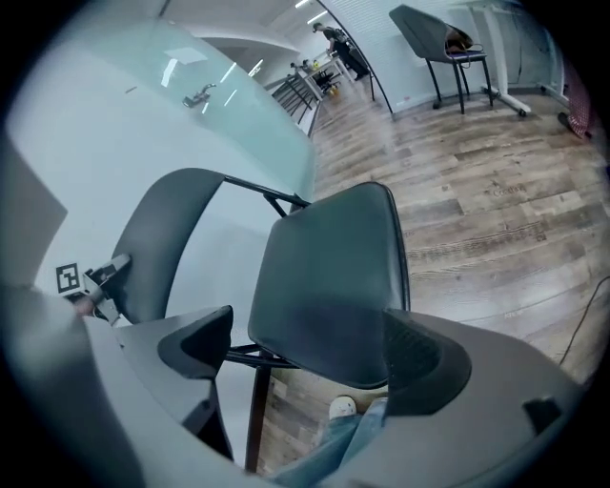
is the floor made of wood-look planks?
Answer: yes, the floor has a wood plank look.
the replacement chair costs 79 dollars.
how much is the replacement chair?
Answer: 79 dollars
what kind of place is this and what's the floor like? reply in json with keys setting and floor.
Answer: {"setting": "office-like room", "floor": "wood-look planks"}
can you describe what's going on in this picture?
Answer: a gripper is held over a dark chair with a black frame, next to a white and pale green wall or partition. someone's jeans and light shoe show at the bottom. further back there's another chair, some desks and people in what looks like an office.
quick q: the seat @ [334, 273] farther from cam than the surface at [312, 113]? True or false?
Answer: False.
